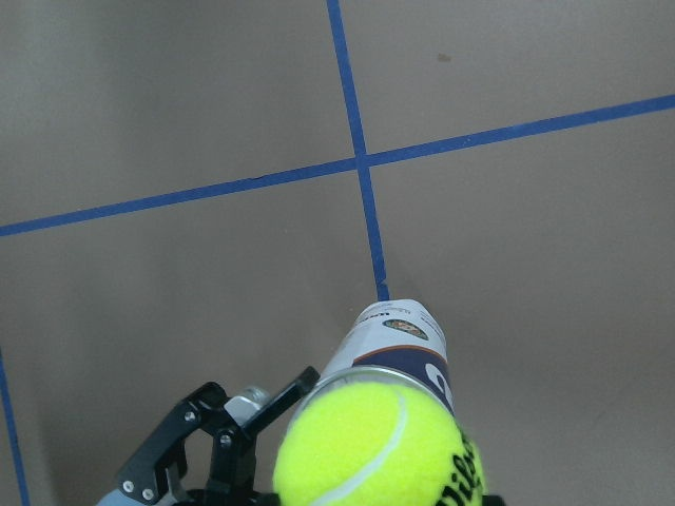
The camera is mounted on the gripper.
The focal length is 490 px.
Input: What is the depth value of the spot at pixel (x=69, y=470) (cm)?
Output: Roughly 48.5 cm from the viewpoint.
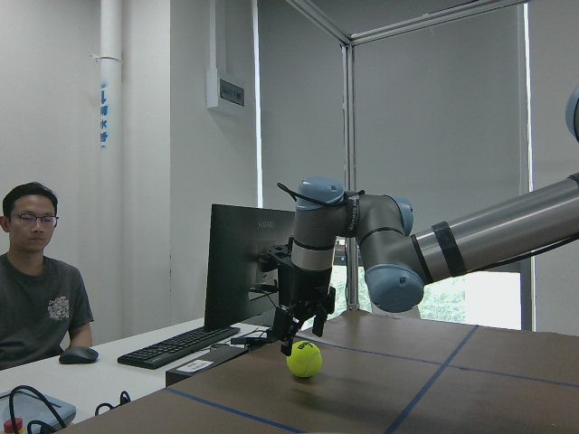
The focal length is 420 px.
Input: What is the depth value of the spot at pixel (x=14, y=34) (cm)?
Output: Roughly 222.2 cm from the viewpoint.
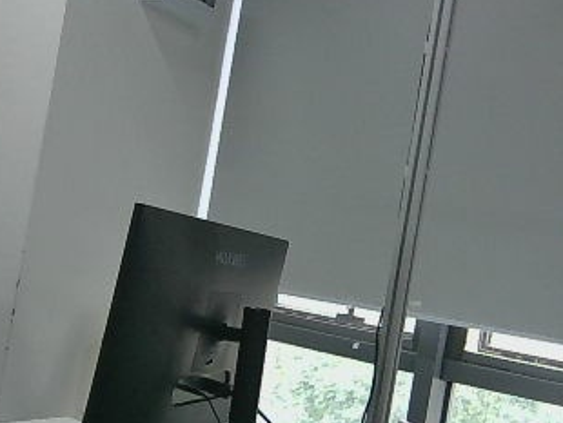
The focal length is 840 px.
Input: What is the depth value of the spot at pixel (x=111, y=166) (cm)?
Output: Roughly 261.7 cm from the viewpoint.
